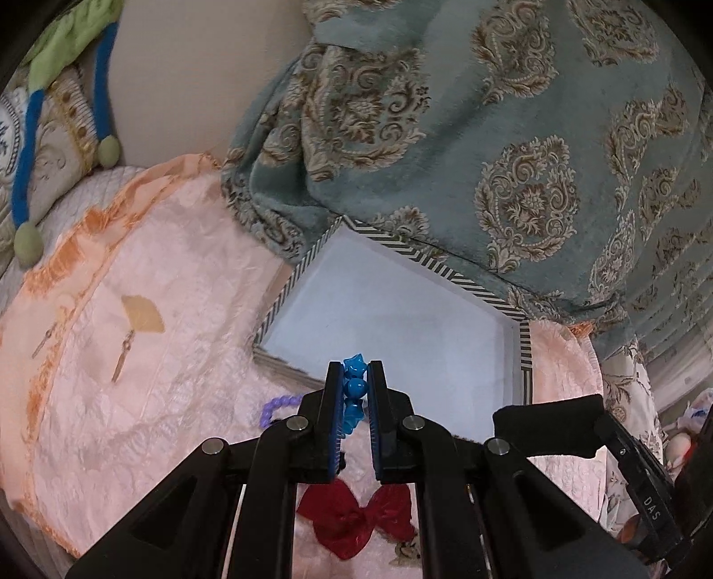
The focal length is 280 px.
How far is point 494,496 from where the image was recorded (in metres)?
0.047

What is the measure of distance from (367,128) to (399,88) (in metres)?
0.081

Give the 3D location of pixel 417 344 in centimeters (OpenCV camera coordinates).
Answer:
(7.4, 6.7, 32.1)

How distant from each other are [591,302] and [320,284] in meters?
0.600

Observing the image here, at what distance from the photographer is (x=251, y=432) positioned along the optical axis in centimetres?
20.3

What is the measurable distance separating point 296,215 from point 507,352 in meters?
0.368

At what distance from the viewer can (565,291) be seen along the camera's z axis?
42.2 cm

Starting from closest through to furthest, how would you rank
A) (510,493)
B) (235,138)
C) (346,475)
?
(510,493)
(346,475)
(235,138)

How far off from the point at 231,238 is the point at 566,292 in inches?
23.07

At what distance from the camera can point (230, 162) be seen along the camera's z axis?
1.076ft

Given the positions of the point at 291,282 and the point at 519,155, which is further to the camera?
the point at 519,155

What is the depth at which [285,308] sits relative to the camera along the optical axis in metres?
0.292

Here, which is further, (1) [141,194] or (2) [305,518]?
(1) [141,194]

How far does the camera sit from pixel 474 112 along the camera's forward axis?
304mm

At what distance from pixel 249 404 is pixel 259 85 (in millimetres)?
448

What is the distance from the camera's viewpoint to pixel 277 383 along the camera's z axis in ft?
0.799

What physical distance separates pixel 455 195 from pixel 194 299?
37.0 cm

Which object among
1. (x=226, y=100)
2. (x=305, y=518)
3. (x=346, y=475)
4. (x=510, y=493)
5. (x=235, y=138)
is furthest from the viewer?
(x=226, y=100)

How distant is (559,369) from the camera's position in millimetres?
389

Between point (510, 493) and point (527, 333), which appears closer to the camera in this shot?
point (510, 493)

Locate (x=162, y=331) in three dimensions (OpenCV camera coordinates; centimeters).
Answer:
(-20.3, 4.3, 23.3)

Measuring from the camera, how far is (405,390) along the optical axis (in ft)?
0.922

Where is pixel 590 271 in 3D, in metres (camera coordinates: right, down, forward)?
(0.468, -0.041, 0.401)
